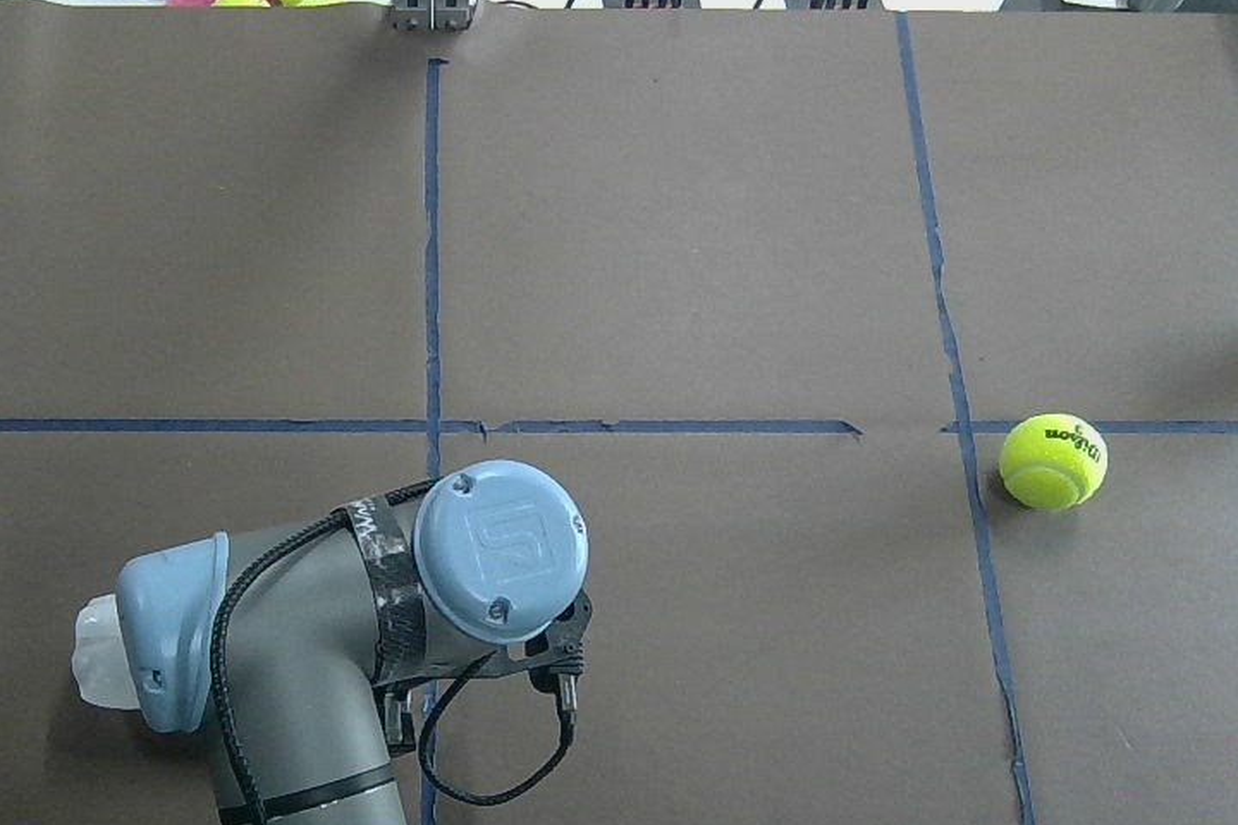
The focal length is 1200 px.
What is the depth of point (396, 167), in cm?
97.8
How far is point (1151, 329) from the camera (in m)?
0.93
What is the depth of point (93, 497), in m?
0.88
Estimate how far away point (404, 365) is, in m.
0.92
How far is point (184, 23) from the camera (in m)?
1.03
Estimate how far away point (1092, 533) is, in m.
0.87
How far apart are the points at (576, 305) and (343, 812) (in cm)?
56.5
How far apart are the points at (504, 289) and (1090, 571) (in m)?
0.48
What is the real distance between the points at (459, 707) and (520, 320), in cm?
31.2
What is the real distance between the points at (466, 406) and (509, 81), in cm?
31.5
